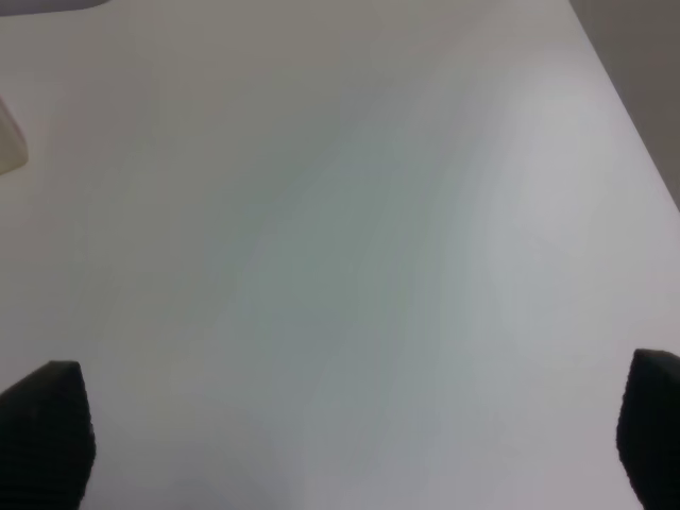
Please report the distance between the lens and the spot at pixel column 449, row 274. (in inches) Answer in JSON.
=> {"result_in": 16.2}
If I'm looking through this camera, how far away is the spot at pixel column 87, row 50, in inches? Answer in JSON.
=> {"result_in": 22.6}
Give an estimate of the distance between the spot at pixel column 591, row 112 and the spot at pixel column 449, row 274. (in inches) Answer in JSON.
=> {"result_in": 7.8}
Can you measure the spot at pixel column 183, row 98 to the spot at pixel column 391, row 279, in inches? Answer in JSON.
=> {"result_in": 9.8}
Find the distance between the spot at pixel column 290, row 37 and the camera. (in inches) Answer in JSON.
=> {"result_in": 22.7}
